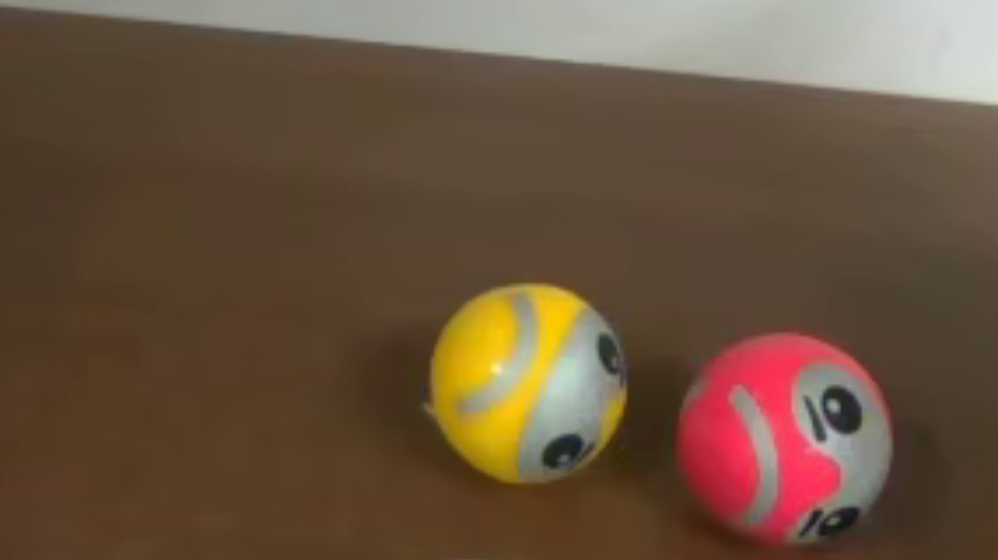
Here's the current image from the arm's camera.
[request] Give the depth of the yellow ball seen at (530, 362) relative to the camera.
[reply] about 12.6 inches
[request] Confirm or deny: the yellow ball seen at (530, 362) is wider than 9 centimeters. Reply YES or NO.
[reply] NO
